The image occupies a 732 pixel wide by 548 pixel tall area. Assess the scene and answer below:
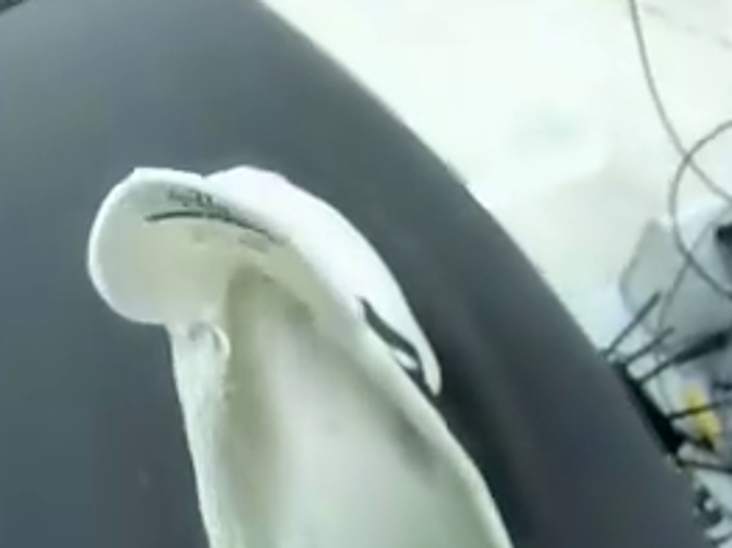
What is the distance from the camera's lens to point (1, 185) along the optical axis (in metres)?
0.389

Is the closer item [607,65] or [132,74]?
[132,74]

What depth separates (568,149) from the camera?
1.567 m

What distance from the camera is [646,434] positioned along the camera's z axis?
257 mm

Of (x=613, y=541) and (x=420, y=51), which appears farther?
(x=420, y=51)

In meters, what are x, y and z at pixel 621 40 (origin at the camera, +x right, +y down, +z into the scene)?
(0.990, -0.942, 2.010)

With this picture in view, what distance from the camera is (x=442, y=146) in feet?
5.149

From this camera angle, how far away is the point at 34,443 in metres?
0.257

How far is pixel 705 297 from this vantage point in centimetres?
87.0

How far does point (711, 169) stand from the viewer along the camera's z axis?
1559 mm

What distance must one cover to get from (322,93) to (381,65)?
1518 millimetres

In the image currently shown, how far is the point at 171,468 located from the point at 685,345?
0.952 meters

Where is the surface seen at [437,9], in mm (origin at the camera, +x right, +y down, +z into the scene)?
(298, -1022, 2102)

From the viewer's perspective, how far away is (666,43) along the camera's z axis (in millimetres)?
2034

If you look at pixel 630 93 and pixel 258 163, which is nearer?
pixel 258 163

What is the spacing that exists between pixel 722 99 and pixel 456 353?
2112 millimetres

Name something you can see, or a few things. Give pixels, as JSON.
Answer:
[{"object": "shoe", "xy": [328, 496]}]

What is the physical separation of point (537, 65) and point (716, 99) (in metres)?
0.683
